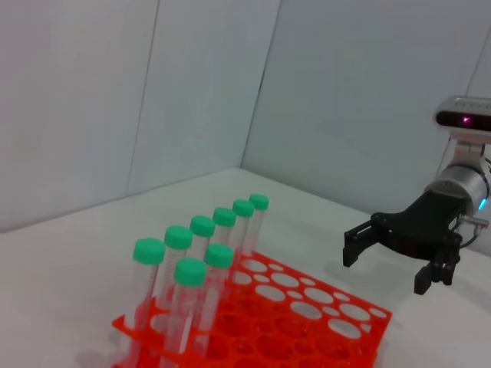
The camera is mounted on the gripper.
Looking at the cap at x=189, y=274, how wide is it?

1.9cm

For this image, determine the depth of the cap at x=189, y=274.

30.0cm

